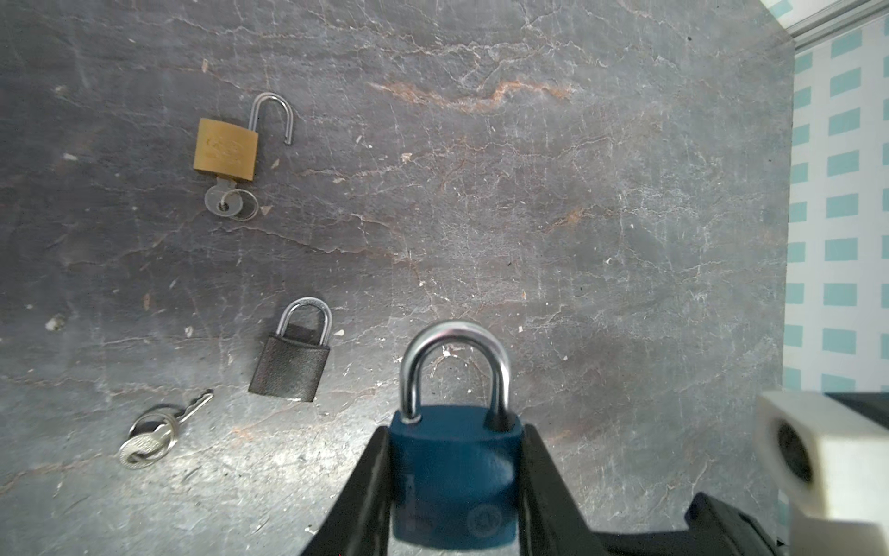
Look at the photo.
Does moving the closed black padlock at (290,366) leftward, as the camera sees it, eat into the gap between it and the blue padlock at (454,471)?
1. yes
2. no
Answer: 2
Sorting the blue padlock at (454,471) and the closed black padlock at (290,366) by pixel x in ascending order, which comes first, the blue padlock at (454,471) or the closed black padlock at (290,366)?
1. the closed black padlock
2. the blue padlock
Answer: 1
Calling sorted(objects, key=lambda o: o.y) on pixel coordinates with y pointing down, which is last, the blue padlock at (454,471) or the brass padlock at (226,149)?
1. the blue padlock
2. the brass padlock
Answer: 1
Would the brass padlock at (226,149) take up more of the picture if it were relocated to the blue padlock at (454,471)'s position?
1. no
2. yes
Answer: 2
